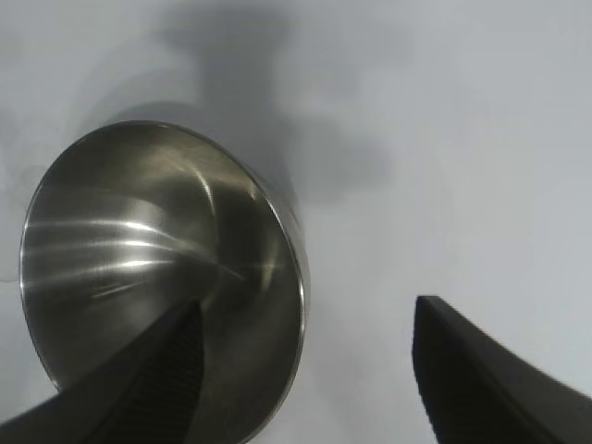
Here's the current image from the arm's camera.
| 3D distance between the spot at pixel [282, 295] and the spot at pixel [393, 293] | 7.7 cm. |
| the spot at pixel [523, 384]/the spot at pixel [282, 295] closer to camera | The spot at pixel [523, 384]. |
| depth to the spot at pixel [425, 106] | 31.7 cm. |
| depth reading for the spot at pixel [70, 249] | 33.4 cm. |
| the spot at pixel [468, 279] depth (from camera) | 31.0 cm. |
| the spot at pixel [393, 293] distance to camera | 32.5 cm. |
| the spot at pixel [303, 140] distance to camera | 34.3 cm. |
